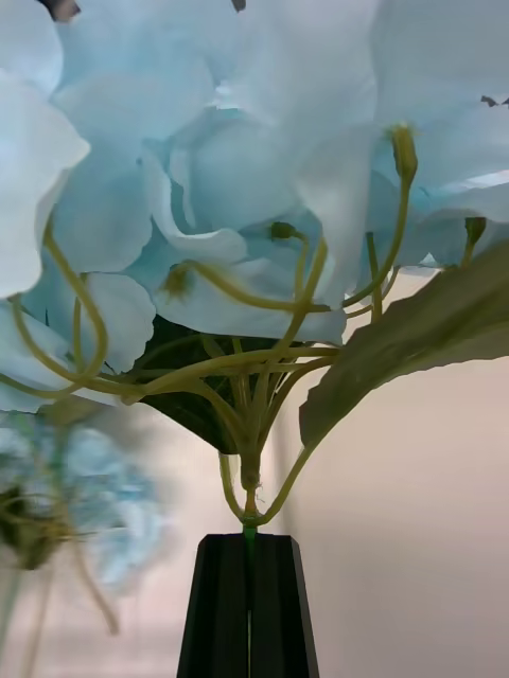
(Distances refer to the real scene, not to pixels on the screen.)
(1) What distance separates point (298, 449) from point (177, 557)?
Solution: Looks like 0.141 m.
(2) Estimate how far from the lens point (126, 592) is.
Solution: Roughly 0.344 m.
(3) For the log: distance between point (126, 592) and point (415, 608)?
Solution: I'd say 0.237 m.
(4) For this image, is the camera closer to point (415, 608) or not, when compared with point (471, 410)? Yes or no?
Solution: Yes.
(5) Where along the depth axis is point (177, 557), counting from the camera?
Solution: Around 0.353 m.
(6) does the camera sit more than 0.8 m from point (391, 567)
Yes or no?
Solution: No.
(7) Work out how far point (471, 410) is from point (391, 567).
Solution: Just about 0.161 m.
